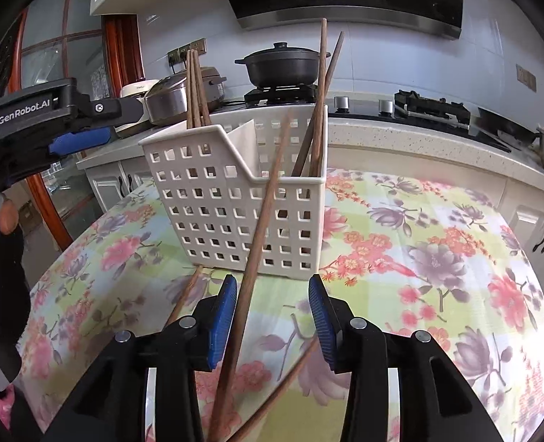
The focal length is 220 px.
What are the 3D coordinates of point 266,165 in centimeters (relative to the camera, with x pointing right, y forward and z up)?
(-0.6, 22.6, 5.8)

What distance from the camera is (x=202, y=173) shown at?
0.159 m

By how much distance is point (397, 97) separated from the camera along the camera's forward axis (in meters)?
0.534

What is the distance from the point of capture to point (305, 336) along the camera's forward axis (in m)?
0.159

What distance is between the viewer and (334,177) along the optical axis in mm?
389

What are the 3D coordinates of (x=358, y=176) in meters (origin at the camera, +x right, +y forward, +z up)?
(0.160, 0.383, 0.084)

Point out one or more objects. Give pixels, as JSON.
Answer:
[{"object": "leaning chopstick", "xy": [260, 234]}]

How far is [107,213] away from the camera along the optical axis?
0.396 metres

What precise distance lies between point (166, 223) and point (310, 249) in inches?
9.78

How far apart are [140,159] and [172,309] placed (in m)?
0.569

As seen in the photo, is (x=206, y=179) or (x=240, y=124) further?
(x=240, y=124)

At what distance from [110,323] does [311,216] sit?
23.5 centimetres

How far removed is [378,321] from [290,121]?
197 millimetres

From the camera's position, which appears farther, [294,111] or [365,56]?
[365,56]

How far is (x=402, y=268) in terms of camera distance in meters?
0.200

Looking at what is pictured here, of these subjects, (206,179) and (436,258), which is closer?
(206,179)

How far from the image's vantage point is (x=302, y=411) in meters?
0.107

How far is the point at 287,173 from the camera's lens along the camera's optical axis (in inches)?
8.82
